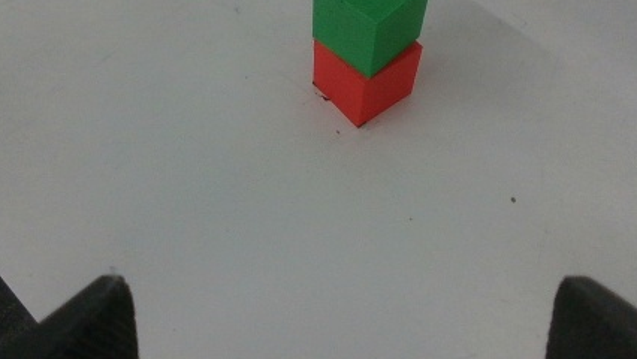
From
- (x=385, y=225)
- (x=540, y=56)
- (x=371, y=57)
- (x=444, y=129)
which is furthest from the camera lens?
(x=540, y=56)

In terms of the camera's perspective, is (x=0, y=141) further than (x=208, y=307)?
Yes

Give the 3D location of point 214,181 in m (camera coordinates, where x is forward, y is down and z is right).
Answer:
(0.439, 0.001, -0.068)

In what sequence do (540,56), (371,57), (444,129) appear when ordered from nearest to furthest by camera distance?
(371,57) → (444,129) → (540,56)

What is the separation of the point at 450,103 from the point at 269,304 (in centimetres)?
18.9

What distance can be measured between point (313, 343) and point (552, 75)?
26.0 cm

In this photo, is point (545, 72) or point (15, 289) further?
point (545, 72)

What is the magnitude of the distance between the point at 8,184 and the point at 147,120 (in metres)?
0.097

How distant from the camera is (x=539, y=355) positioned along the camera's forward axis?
0.394 m

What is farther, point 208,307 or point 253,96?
point 253,96

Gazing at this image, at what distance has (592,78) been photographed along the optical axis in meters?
0.490

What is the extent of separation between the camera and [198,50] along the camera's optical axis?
1.604 ft

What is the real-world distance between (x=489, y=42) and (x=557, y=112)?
7.3cm

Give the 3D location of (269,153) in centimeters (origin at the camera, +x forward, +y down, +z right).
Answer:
(45.0, -1.7, -3.2)

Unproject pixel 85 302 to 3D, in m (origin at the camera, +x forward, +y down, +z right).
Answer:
(0.102, 0.018, -0.035)

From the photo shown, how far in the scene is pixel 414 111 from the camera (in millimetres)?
470

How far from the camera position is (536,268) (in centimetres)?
41.9

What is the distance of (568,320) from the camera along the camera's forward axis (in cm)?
11.2

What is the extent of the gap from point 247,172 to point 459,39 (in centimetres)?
19.1

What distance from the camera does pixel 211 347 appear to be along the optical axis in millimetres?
389

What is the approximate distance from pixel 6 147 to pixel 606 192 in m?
0.394

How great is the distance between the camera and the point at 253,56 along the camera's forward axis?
1.602 ft

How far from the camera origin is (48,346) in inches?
3.51
